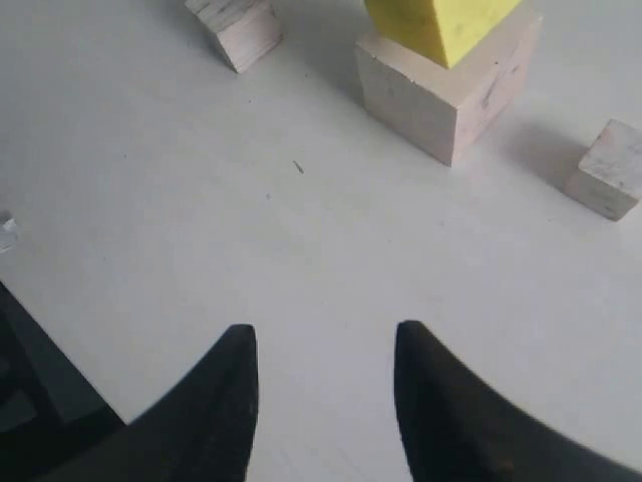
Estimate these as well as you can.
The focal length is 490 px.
**Which is further into the scene, point (214, 59) or point (454, 315)? Answer in a sentence.**
Measured from the camera, the farther of point (214, 59) and point (454, 315) is point (214, 59).

**Find the depth of point (232, 388). Answer in a sentence.**
The estimated depth of point (232, 388) from the camera is 9.2cm.

**What depth would a depth sensor at the camera report for point (330, 279)? Answer in a sentence.**
Relative to the camera, point (330, 279) sits at a depth of 34.6cm.

**How far back from the lens is point (147, 109)? Answer in a sentence.**
Point (147, 109) is at a depth of 43.2cm.

